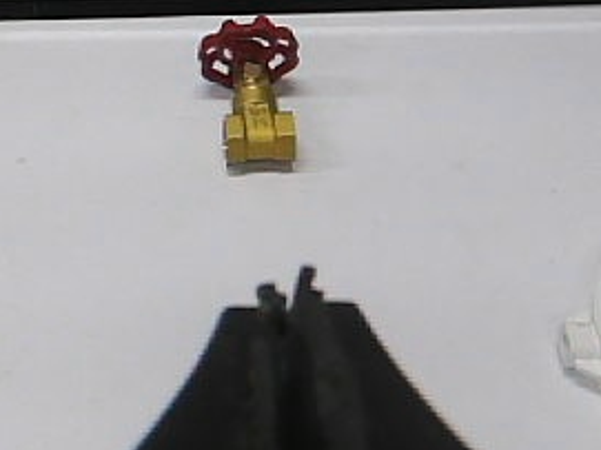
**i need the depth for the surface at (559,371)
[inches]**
Roughly 18.0 inches from the viewpoint.

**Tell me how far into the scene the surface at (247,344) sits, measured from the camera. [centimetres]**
The surface at (247,344) sits about 11.5 centimetres away.

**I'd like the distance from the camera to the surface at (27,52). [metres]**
It's roughly 0.589 metres from the lens.

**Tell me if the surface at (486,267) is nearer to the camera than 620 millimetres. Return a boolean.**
true

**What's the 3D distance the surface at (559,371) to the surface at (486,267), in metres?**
The distance is about 0.061 metres.

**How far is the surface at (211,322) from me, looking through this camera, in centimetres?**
The surface at (211,322) sits about 46.4 centimetres away.

